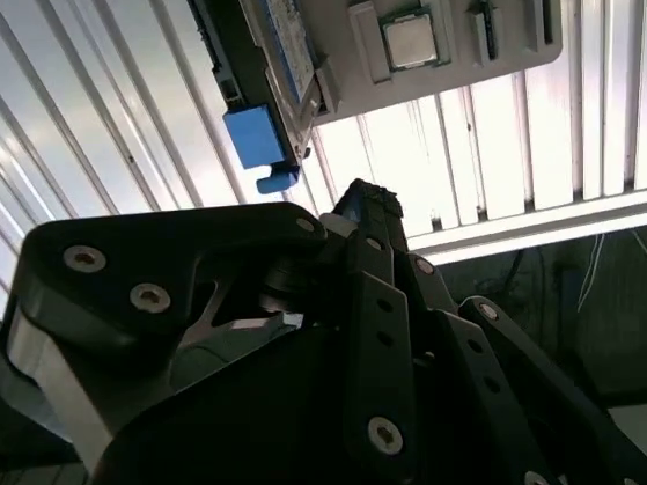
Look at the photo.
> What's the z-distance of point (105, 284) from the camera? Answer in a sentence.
It's 7.2 cm away.
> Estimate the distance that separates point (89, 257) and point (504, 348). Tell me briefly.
About 8.9 cm, straight-line.
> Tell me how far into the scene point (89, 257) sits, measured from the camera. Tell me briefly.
Somewhere near 7.5 cm.
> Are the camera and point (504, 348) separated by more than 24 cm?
Nope
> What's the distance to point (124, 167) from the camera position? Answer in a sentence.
It's roughly 40.0 cm from the lens.
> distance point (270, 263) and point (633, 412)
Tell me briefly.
206.1 cm or so.
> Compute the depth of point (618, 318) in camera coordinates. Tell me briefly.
Estimated at 147.9 cm.
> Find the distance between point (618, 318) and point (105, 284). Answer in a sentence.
The distance is about 175.1 cm.
